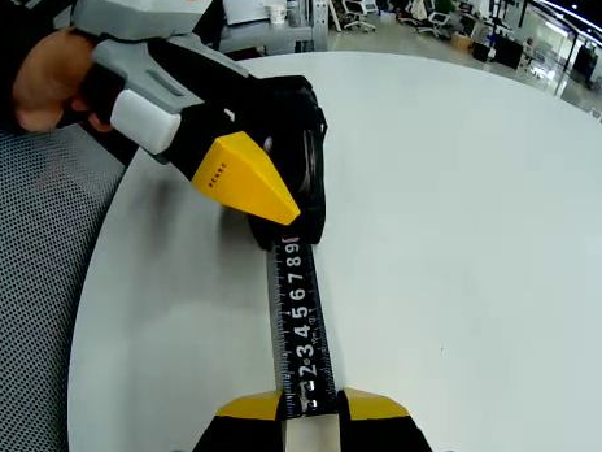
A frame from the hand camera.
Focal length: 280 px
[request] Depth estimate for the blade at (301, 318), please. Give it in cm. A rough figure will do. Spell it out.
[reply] Twelve centimetres
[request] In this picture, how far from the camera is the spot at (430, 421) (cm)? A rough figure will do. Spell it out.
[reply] Ten centimetres
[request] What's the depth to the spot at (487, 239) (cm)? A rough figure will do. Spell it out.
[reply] Seventeen centimetres
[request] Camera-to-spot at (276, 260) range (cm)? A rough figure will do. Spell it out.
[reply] Fifteen centimetres
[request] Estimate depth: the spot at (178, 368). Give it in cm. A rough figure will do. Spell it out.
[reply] Thirteen centimetres
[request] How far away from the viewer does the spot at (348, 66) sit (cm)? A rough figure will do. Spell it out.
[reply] Thirty-seven centimetres
